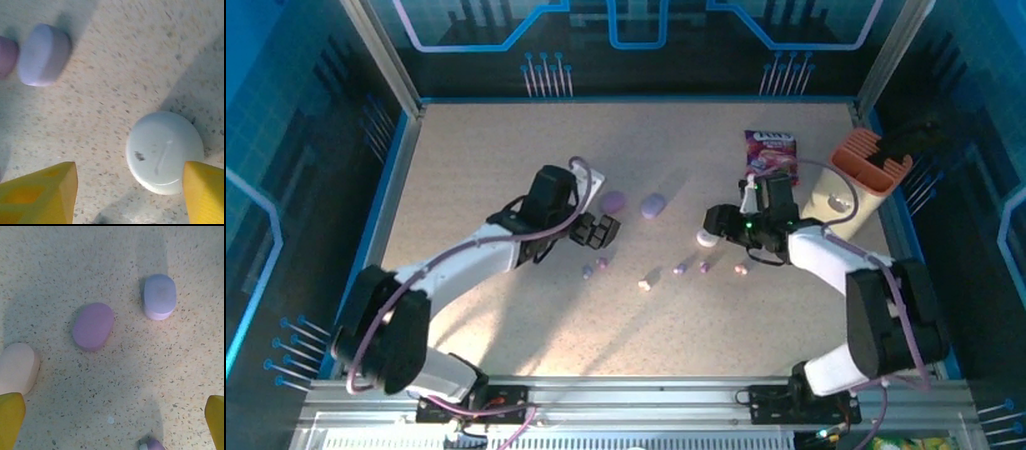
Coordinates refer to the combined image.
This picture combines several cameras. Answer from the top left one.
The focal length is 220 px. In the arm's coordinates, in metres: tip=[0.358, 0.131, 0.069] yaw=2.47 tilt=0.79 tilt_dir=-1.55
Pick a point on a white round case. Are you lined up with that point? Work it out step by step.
White round case: at (165, 151)
Where the gripper would land if it went straight down: (166, 158)
Offset right in the picture ≈ 0.000 m
Offset up in the picture ≈ 0.004 m
Picture right, in the arm's axes = (cos(yaw), sin(yaw)) = (cos(2.47), sin(2.47)) = (-0.783, 0.622)
Picture up, in the arm's axes = (-sin(yaw), cos(yaw)) = (-0.622, -0.783)
Move = offset right × picture right + offset up × picture up = 0.000 × (-0.783, 0.622) + 0.004 × (-0.622, -0.783) = (-0.002, -0.003) m
New position = tip + move = (0.358, 0.131) + (-0.002, -0.003) = (0.356, 0.128) m
Length of the move = √((-0.002)² + (-0.003)²) = 0.004 m
Lined up (within 0.02 m)? 0.004 < 0.02, so yes
